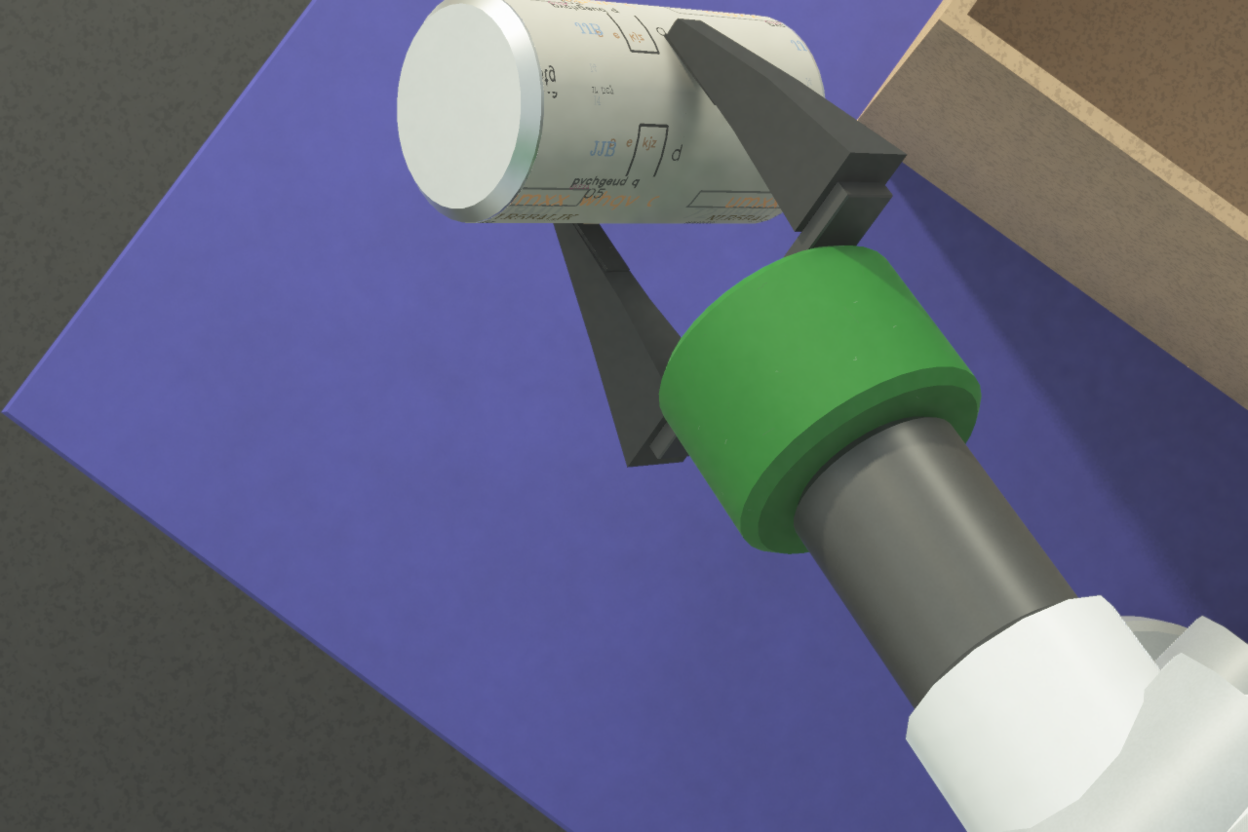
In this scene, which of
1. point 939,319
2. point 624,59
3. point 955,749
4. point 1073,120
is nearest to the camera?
point 955,749

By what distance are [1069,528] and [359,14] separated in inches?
14.49

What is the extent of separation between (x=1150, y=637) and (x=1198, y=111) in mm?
223

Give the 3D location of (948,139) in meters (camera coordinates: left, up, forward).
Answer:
(-0.124, 0.106, 0.845)

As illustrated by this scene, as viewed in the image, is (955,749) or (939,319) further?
(939,319)

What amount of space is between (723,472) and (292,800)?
3.904ft

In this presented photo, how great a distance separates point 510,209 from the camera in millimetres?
624

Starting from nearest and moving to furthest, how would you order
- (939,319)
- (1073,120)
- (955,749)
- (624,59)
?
(955,749), (624,59), (1073,120), (939,319)

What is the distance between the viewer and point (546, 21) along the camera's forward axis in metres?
0.618

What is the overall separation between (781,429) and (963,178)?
13.44 inches

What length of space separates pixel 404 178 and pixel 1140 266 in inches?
11.99

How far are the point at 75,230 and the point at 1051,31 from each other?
3.265 feet

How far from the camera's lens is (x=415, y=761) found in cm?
171.4

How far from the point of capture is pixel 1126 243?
81.2 cm

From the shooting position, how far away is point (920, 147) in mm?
885

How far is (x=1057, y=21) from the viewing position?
3.051 feet

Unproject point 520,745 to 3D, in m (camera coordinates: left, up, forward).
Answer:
(0.043, -0.138, 0.920)

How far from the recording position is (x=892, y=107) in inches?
33.69

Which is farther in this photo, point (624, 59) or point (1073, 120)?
point (1073, 120)

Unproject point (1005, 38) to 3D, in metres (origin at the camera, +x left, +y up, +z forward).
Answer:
(-0.161, 0.159, 0.929)

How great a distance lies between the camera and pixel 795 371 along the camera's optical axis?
0.576 m

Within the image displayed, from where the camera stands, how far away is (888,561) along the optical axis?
0.564 meters
